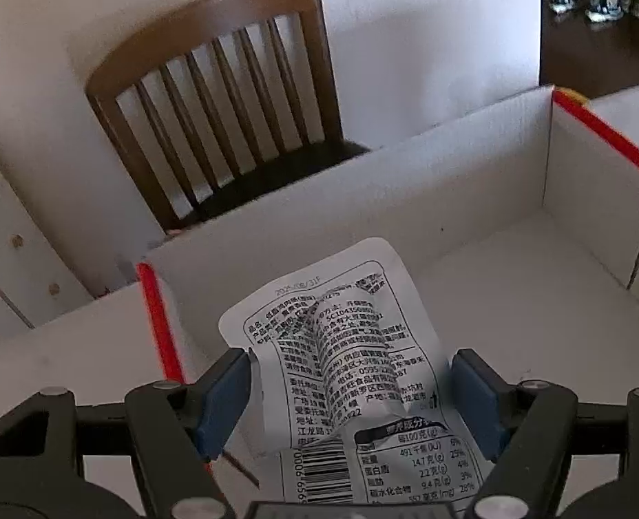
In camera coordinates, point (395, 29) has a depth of 1018 mm.
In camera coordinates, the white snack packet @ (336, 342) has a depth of 146 mm.
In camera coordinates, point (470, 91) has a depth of 1202 mm.
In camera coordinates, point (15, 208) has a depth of 864 mm.
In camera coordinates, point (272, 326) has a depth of 156 mm.
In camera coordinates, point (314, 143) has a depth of 1047 mm.
